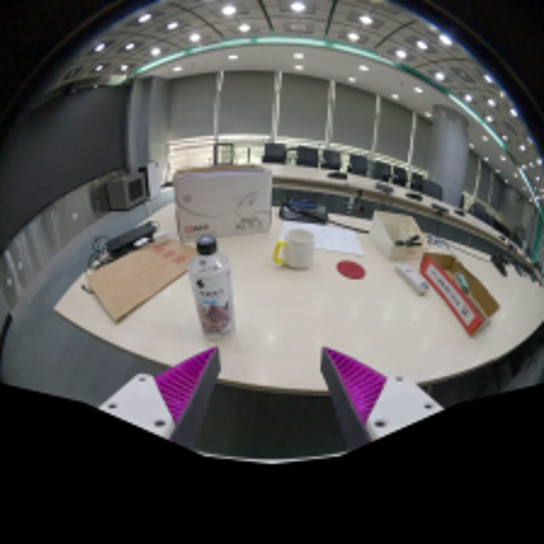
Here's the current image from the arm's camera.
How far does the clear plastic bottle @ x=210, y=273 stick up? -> approximately 190 mm
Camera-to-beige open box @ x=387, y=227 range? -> approximately 702 mm
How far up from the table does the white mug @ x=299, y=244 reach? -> approximately 84 mm
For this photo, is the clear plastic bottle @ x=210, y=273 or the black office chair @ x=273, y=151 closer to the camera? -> the clear plastic bottle
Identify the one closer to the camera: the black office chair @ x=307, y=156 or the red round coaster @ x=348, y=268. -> the red round coaster
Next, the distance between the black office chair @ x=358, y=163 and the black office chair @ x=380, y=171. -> approximately 647 mm
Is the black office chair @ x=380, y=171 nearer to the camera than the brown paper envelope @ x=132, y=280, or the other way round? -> the brown paper envelope
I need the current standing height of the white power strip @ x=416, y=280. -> approximately 26 mm
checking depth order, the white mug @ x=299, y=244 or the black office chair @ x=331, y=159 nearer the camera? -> the white mug
